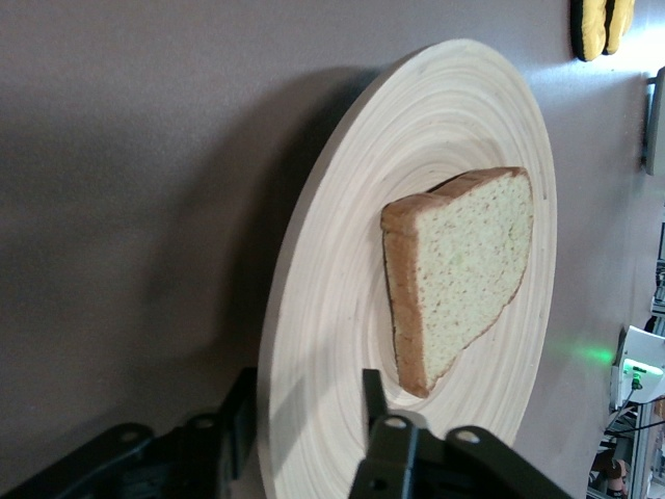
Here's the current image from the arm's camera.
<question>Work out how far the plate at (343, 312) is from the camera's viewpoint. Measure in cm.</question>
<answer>~18.9 cm</answer>
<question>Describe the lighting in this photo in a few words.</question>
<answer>Dim and uneven, with soft shadows</answer>
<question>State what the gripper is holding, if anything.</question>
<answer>The gripper's black fingers are open around the rim and don't appear to be gripping anything firmly.</answer>
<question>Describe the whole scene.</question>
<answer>A slice of bread lies on a round, pale plate with a ringed pattern, on a grey-brown surface. Black gripper fingers reach in from the bottom edge, at the plate's rim. Toward the right edge are yellow and black objects and a white device with a green light, with cables nearby.</answer>
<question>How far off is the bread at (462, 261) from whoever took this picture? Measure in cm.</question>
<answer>~24.1 cm</answer>
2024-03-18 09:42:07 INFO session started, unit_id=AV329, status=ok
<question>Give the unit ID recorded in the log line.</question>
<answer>AV329</answer>
